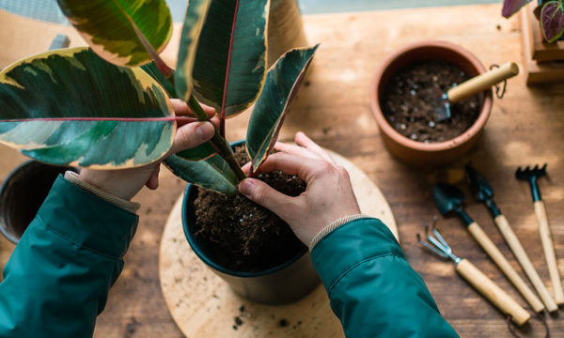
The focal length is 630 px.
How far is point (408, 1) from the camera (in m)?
1.098
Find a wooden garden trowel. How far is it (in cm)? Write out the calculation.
Position in the image: (510, 238)
Edges: (467, 164), (552, 311)
Size in the image = sqrt((552 - 467)^2 + (311 - 164)^2) = 170 px
True size: about 22.9 cm
Distance from the camera = focal length * true size / size in the image = 630 * 22.9 / 170 = 84.9 cm
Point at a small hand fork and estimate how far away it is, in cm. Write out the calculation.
Position in the image: (543, 227)
Edges: (528, 167), (560, 304)
Size in the image = sqrt((560 - 528)^2 + (304 - 167)^2) = 141 px
True size: about 19.0 cm
Distance from the camera = focal length * true size / size in the image = 630 * 19.0 / 141 = 84.9 cm
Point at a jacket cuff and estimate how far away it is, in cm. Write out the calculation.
Position in the image: (87, 220)
Edges: (45, 199), (130, 240)
Size in the image = sqrt((130 - 45)^2 + (240 - 199)^2) = 94 px
True size: about 9.9 cm
Distance from the camera = focal length * true size / size in the image = 630 * 9.9 / 94 = 66.4 cm
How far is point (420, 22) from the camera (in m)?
0.973
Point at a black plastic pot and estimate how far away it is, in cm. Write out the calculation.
Position in the image: (258, 282)
Edges: (182, 225), (305, 295)
Size in the image = sqrt((305 - 182)^2 + (295 - 225)^2) = 142 px
True size: about 16.6 cm
Distance from the camera = focal length * true size / size in the image = 630 * 16.6 / 142 = 73.6 cm
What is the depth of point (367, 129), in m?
0.936
